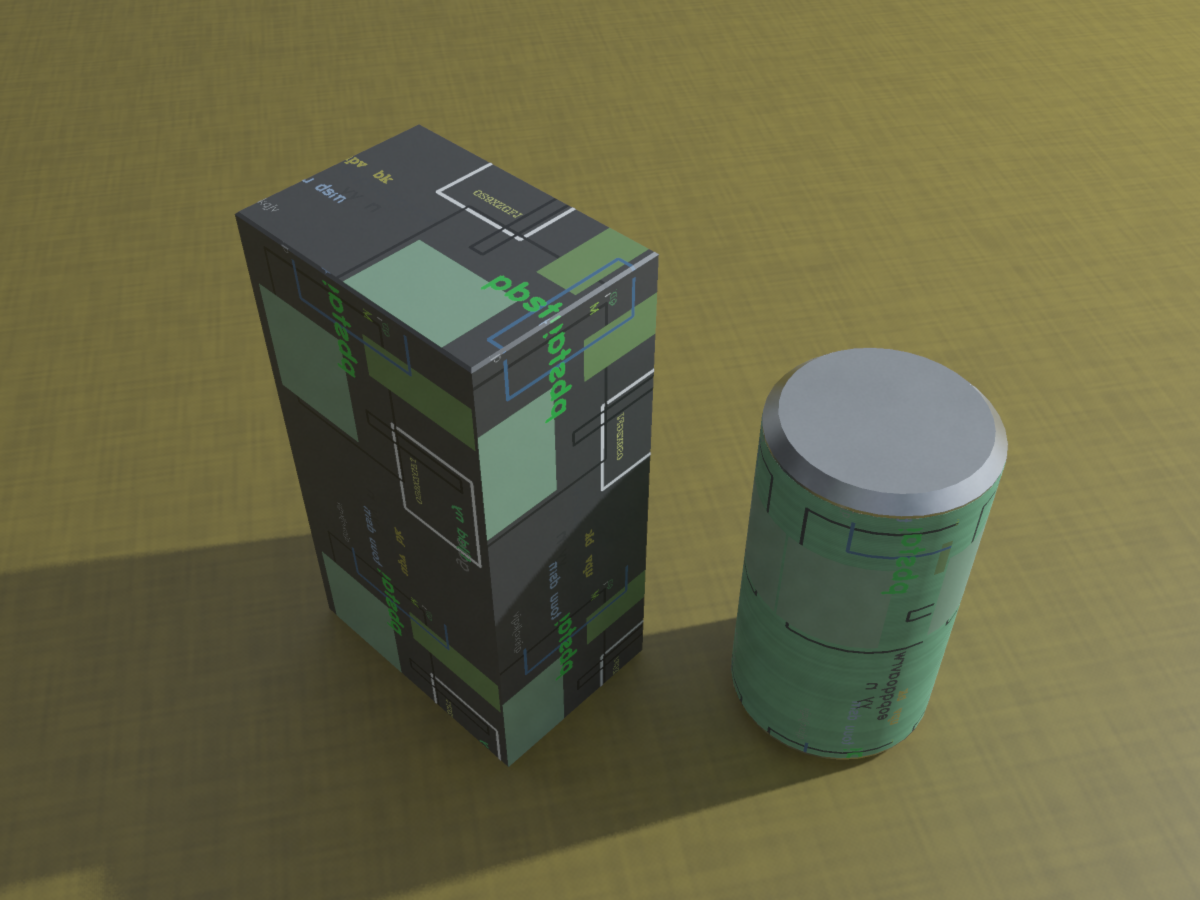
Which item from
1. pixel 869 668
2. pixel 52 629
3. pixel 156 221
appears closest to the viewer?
pixel 869 668

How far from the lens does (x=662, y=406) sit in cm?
52.1

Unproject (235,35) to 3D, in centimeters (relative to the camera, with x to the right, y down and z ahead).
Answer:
(-22.3, -25.3, 76.2)

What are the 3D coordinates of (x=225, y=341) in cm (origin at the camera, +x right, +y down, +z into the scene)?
(-16.6, -4.8, 55.1)

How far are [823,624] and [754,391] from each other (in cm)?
19.0

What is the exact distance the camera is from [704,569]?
1.501ft

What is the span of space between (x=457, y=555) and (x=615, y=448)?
53 mm

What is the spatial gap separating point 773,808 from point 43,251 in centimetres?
43.8

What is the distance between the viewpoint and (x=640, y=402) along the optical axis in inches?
13.58

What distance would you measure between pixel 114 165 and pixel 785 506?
0.472 metres

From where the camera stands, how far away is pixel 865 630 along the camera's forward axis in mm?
349

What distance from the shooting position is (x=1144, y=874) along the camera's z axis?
37.3cm

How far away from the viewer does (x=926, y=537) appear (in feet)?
1.060

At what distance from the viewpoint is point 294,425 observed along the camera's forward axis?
375 mm

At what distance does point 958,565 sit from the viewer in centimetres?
34.1

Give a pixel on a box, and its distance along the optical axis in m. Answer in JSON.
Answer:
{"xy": [465, 423], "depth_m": 0.296}

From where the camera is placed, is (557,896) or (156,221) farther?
(156,221)

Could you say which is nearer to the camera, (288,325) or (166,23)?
(288,325)
